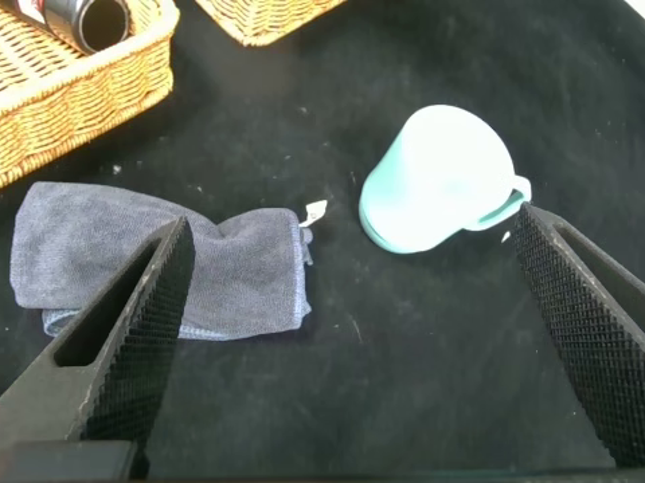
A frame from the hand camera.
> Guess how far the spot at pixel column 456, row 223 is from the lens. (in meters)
Looks like 0.29 m.
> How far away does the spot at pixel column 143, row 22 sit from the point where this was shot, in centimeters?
29 cm from the camera.
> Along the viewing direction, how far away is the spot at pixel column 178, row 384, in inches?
Estimated at 10 in.
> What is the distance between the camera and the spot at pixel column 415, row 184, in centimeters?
It's about 27 cm away.
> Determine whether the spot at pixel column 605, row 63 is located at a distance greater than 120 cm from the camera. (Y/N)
N
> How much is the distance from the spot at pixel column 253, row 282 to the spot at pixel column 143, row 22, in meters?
Straight line: 0.20 m.
